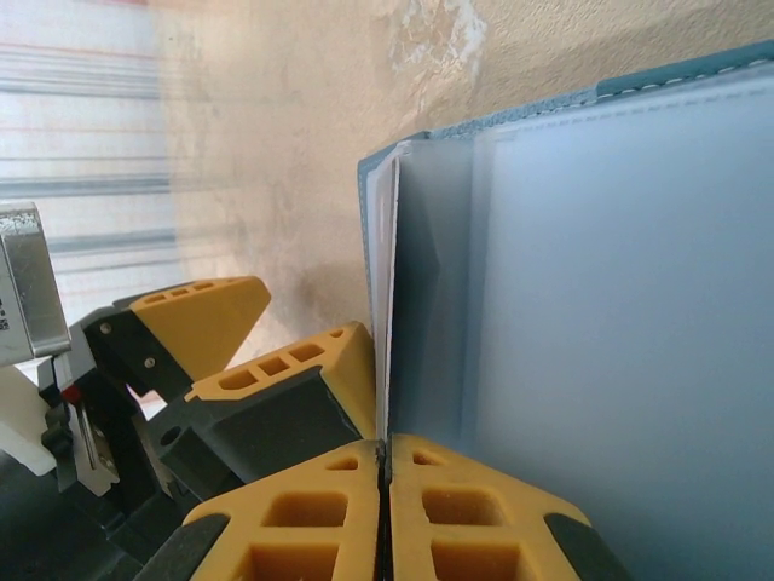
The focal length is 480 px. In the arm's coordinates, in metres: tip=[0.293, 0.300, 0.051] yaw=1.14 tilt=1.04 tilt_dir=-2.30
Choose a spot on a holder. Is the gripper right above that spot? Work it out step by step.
Holder: pixel (605, 303)
Going straight down, the gripper lands at: (500, 421)
Error right in the picture: about 0.023 m
Error up in the picture: about 0.032 m
Picture right, in the arm's axes = (cos(yaw), sin(yaw)) = (cos(1.14), sin(1.14)) = (0.418, 0.909)
Picture up, in the arm's axes = (-sin(yaw), cos(yaw)) = (-0.909, 0.418)
Move = error right * picture right + error up * picture up = 0.023 * (0.418, 0.909) + 0.032 * (-0.909, 0.418) = (-0.019, 0.034) m
Goal = tip + move = (0.293, 0.300) + (-0.019, 0.034) = (0.274, 0.334) m
Distance to move = sqrt((-0.019)^2 + 0.034^2) = 0.039 m
Lined up (within 0.02 m)? 0.039 >= 0.02, so no
